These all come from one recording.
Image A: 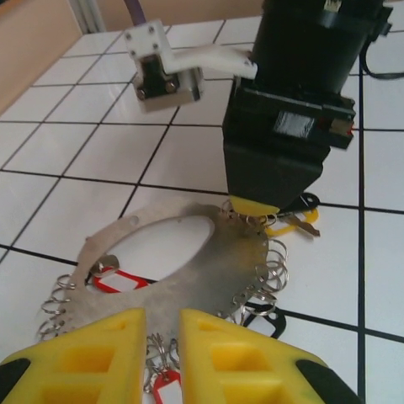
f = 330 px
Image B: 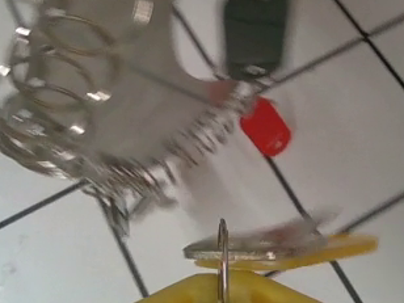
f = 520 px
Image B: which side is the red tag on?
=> Right.
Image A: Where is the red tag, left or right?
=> Left.
